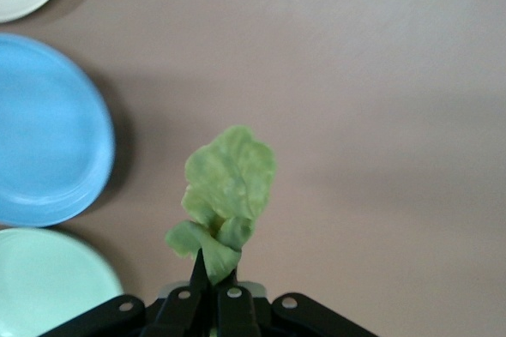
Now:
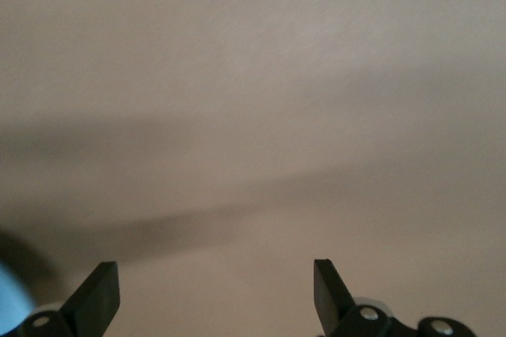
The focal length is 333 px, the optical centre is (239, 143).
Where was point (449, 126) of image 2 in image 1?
[478, 67]
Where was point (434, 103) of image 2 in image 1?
[470, 42]
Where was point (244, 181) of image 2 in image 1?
[289, 73]
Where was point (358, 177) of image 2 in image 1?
[384, 93]
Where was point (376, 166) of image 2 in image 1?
[403, 88]
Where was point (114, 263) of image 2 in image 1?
on the gripper
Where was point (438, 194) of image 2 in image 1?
[451, 126]
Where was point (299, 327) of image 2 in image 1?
[305, 208]
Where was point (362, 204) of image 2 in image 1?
[382, 118]
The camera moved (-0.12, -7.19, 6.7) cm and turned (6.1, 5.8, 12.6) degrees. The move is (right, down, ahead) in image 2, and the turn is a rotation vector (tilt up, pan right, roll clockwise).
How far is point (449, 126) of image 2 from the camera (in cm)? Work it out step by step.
Same point in image 1: (478, 67)
Lens distortion: small
With the camera's turn undone = (478, 67) rotated by (-6.1, -5.8, -12.6) degrees = (409, 64)
Parallax in y = 64 − 126 = -62 px
Pixels from centre = 64 − 143 = -79 px
Depth = (focal length × move down − pixels from centre × move ahead) / parallax = (333 × (-7.19) − (-79) × 6.7) / (-62) = (-2394.27 − (-529.3)) / (-62) = -1864.97 / (-62) = 30.1 cm
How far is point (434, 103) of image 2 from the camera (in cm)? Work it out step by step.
Same point in image 1: (470, 42)
Lens distortion: small
With the camera's turn undone = (470, 42) rotated by (-6.1, -5.8, -12.6) degrees = (396, 44)
Parallax in y = 44 − 103 = -59 px
Pixels from centre = 44 − 143 = -99 px
Depth = (focal length × move down − pixels from centre × move ahead) / parallax = (333 × (-7.19) − (-99) × 6.7) / (-59) = (-2394.27 − (-663.3)) / (-59) = -1730.97 / (-59) = 29.3 cm
